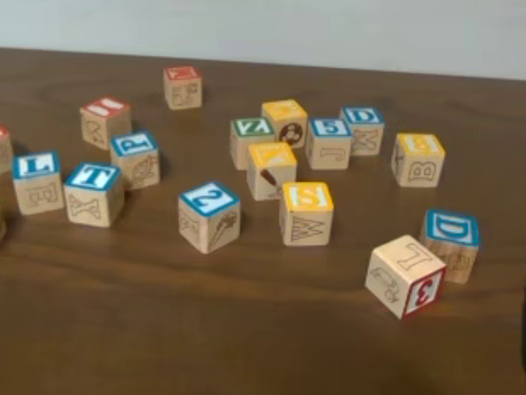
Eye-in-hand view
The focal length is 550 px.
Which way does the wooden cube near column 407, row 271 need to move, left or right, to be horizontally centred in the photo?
left

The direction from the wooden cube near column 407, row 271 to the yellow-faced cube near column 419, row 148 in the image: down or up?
up

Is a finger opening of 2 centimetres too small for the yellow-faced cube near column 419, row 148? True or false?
true

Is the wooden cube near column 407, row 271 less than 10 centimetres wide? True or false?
true

